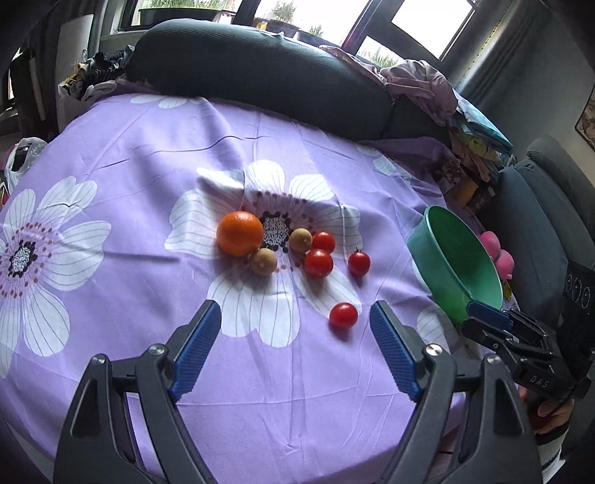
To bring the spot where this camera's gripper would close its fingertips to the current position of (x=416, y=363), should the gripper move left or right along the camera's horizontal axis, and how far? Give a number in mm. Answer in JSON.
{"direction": "right", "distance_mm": 42}

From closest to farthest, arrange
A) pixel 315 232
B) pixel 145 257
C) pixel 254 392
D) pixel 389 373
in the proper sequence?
pixel 254 392, pixel 145 257, pixel 389 373, pixel 315 232

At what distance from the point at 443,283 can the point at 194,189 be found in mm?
307

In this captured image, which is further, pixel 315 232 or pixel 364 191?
pixel 364 191

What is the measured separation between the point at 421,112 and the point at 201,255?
75.7 centimetres

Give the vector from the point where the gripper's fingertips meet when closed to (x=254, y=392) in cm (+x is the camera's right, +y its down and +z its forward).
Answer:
(-3.1, 7.2, 0.7)

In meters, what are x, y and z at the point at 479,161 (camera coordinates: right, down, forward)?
(0.686, -0.311, 0.621)

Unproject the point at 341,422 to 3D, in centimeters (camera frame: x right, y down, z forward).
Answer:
(3.3, 14.0, 13.7)

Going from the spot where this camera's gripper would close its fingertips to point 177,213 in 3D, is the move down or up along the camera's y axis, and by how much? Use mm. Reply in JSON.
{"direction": "up", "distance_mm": 63}

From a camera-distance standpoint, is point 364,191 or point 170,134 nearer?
point 170,134

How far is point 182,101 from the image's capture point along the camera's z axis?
0.378 m

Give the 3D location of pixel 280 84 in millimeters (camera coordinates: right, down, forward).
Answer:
(-46, -394, 465)

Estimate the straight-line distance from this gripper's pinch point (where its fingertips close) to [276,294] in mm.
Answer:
91

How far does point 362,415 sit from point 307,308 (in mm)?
117

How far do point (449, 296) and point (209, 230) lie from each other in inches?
11.34

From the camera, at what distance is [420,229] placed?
0.300 metres

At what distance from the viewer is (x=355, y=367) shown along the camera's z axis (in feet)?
0.603

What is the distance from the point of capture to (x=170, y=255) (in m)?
0.167

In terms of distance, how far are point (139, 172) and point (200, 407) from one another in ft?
0.879

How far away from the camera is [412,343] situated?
0.075 meters

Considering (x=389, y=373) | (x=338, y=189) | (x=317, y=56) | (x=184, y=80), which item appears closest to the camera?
(x=389, y=373)

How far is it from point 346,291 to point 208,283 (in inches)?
5.94

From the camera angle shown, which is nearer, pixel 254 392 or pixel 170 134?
pixel 254 392

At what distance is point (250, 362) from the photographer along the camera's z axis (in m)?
0.156

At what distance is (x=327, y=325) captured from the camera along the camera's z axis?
0.701 ft

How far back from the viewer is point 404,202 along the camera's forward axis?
437 mm

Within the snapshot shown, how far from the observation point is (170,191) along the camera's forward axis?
21.0 cm
